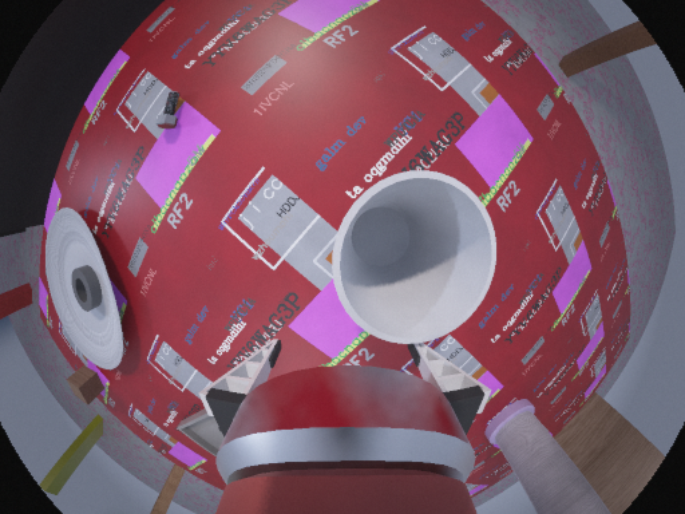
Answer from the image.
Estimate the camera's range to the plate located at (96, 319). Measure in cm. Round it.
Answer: Close to 19cm.
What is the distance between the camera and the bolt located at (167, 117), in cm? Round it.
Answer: 14cm or so.
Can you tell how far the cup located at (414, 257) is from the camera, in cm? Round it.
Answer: It's about 17cm away.
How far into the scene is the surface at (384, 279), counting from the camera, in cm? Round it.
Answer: The camera is 16cm from the surface at (384, 279).
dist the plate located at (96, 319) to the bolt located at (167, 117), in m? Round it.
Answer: Roughly 0.28m.
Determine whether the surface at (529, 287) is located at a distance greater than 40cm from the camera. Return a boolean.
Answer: False
